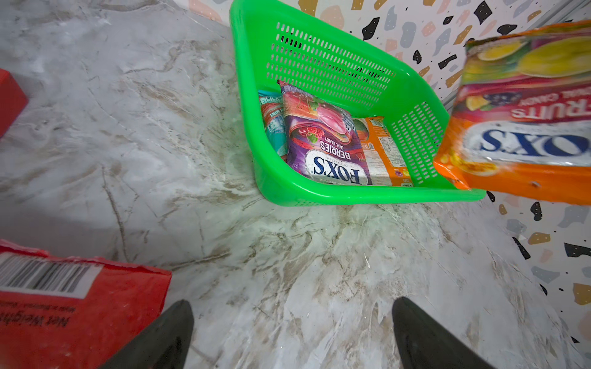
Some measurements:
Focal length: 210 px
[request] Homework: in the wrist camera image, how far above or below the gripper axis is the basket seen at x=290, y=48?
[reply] Up by 0.126m
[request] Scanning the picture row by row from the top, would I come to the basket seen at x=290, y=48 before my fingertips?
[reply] Yes
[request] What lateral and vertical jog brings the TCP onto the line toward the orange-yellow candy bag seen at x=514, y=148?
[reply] Right by 0.190m / up by 0.040m
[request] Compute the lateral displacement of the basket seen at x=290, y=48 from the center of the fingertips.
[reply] Left by 0.002m
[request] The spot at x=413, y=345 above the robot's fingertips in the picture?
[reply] No
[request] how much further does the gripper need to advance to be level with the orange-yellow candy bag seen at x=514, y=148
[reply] 0.111m
